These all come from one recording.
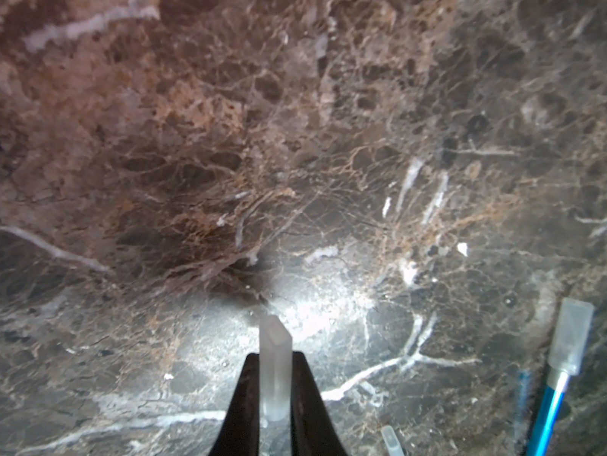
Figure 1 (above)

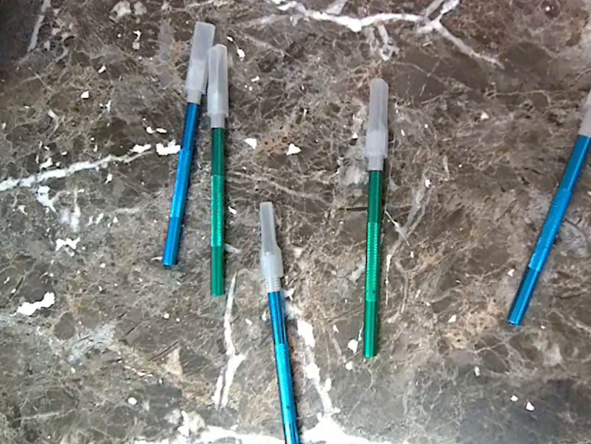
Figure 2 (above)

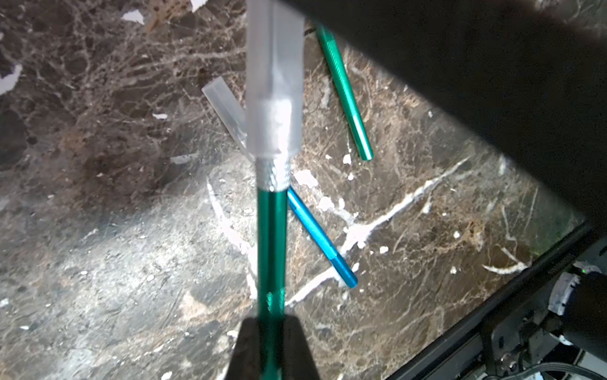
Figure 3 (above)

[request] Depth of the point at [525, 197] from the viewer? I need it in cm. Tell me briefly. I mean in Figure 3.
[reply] Depth: 28.1 cm.
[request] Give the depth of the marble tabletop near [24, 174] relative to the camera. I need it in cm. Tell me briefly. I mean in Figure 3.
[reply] The marble tabletop near [24, 174] sits about 11.6 cm away.
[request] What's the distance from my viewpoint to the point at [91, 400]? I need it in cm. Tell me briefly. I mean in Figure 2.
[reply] About 35.6 cm from the camera.
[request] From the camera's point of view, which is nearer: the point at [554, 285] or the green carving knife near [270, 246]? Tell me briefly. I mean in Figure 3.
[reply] I'd say the green carving knife near [270, 246].
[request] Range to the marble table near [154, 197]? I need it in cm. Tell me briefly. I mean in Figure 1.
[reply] The camera is 9.1 cm from the marble table near [154, 197].
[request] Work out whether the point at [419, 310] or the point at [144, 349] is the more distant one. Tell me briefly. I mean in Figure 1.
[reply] The point at [419, 310] is further away.
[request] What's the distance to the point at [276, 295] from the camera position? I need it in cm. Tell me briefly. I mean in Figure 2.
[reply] The camera is 30.3 cm from the point at [276, 295].
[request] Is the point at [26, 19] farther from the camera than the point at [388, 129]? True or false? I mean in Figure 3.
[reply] false
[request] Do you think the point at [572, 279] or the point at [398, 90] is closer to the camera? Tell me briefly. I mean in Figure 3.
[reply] The point at [398, 90] is closest.
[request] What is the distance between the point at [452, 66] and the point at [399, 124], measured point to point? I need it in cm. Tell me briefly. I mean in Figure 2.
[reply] I'd say 4.1 cm.
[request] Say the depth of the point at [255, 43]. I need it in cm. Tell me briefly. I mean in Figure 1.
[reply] Around 8.9 cm.
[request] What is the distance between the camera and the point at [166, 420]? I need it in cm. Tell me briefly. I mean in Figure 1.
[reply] That's 11.5 cm.
